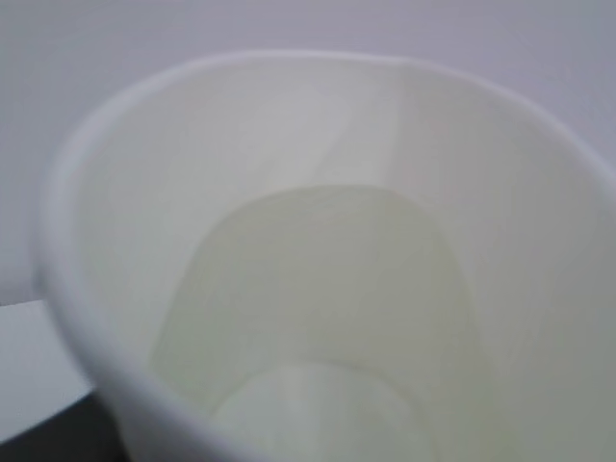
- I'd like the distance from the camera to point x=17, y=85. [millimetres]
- 251 millimetres or so.
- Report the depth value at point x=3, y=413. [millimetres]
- Roughly 248 millimetres.
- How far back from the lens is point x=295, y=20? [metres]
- Its depth is about 0.276 metres.
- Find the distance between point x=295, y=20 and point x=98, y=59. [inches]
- It comes to 4.4 inches.
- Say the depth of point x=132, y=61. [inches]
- I'd estimate 10.1 inches.
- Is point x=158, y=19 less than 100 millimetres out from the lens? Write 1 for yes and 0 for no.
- 0
